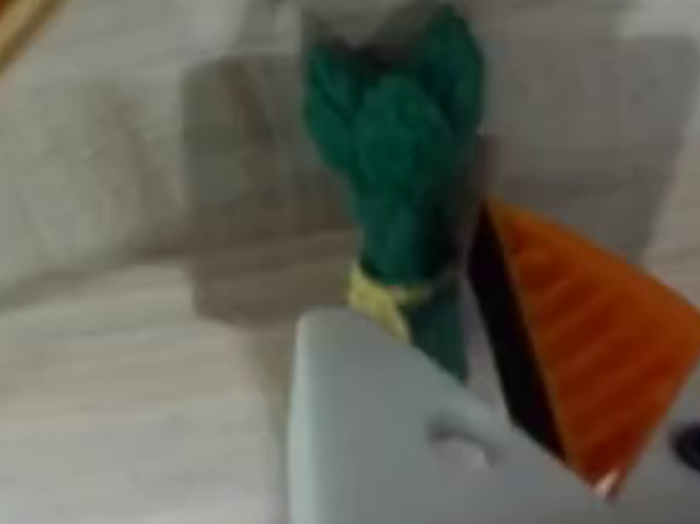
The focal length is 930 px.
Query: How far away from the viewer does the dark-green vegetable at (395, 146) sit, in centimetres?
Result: 18.8
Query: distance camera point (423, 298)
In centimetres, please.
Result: 19.8
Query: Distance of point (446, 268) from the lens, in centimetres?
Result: 20.0
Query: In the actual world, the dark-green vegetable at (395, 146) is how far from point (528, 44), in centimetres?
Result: 3.3
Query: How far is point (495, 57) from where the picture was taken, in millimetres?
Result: 188
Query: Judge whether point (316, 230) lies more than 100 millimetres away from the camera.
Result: Yes.
